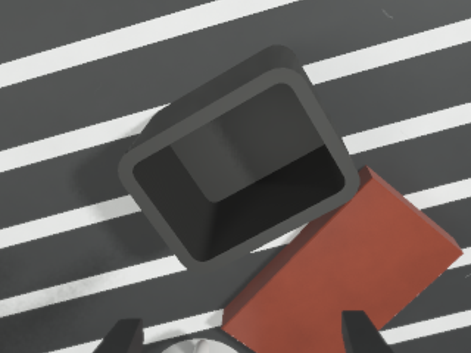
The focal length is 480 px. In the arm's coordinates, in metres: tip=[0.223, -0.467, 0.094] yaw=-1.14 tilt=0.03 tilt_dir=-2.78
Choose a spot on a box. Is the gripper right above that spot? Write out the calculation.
Box: pixel (339, 274)
Spot straight below the gripper: (253, 131)
Gap right in the image: about 0.056 m
Gap up in the image: about -0.102 m
Image right, in the arm's axes = (cos(yaw), sin(yaw)) = (cos(-1.14), sin(-1.14)) = (0.418, -0.909)
Image up, in the arm's axes = (-sin(yaw), cos(yaw)) = (0.909, 0.418)
Move = gap right * image right + gap up * image up = 0.056 * (0.418, -0.909) + (-0.102) * (0.909, 0.418) = (-0.069, -0.094) m
Target = tip + move = (0.223, -0.467) + (-0.069, -0.094) = (0.154, -0.561) m
Length of the move = sqrt((-0.069)^2 + (-0.094)^2) = 0.117 m
Lined up (within 0.02 m)? 0.117 >= 0.02, so no
